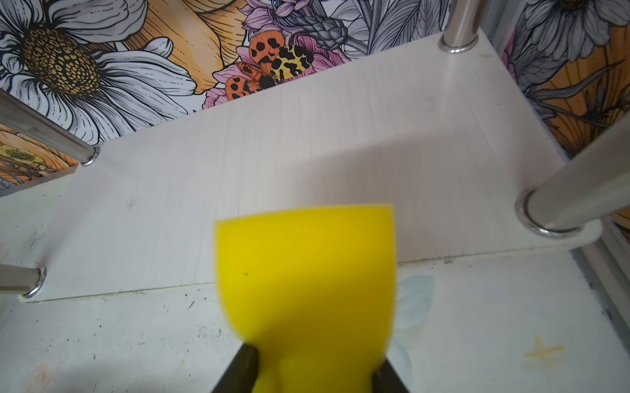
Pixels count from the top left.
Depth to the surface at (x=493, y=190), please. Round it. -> About 15 cm
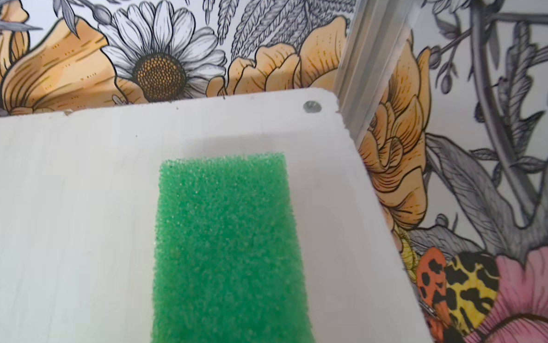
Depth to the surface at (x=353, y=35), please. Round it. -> About 35 cm
